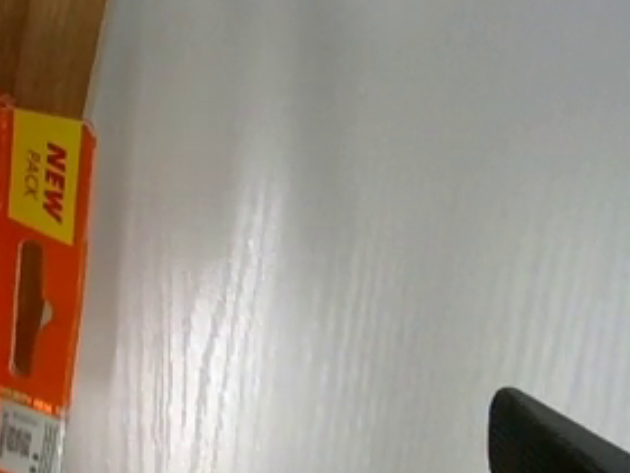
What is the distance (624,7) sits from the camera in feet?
0.741

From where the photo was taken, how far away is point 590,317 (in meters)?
0.243

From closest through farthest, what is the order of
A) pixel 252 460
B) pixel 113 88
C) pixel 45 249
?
pixel 45 249 < pixel 113 88 < pixel 252 460

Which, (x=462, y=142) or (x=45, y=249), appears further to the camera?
(x=462, y=142)

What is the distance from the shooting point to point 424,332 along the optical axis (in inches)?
9.61

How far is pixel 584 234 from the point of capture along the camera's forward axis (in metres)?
0.238

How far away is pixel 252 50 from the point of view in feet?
0.750

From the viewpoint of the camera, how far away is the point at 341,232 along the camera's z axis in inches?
9.39

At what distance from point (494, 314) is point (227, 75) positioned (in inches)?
3.78

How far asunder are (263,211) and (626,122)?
0.095 m

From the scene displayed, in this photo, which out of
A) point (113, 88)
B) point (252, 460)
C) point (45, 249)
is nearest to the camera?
point (45, 249)

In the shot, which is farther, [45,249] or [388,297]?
[388,297]

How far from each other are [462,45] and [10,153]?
11.5 centimetres

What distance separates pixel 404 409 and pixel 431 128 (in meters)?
0.078

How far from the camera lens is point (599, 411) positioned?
0.815 ft

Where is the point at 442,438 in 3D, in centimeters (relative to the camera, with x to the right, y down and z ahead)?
(3.6, 5.8, 25.1)

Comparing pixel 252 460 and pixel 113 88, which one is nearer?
pixel 113 88

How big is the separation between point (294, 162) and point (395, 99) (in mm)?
30

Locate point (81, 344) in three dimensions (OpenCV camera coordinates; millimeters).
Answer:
(-67, 31, 246)

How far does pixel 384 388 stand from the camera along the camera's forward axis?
248 mm

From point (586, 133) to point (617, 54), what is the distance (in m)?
0.020

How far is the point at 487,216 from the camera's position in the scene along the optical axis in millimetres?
237

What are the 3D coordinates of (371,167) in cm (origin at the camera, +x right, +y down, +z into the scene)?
(1.4, -1.8, 23.5)
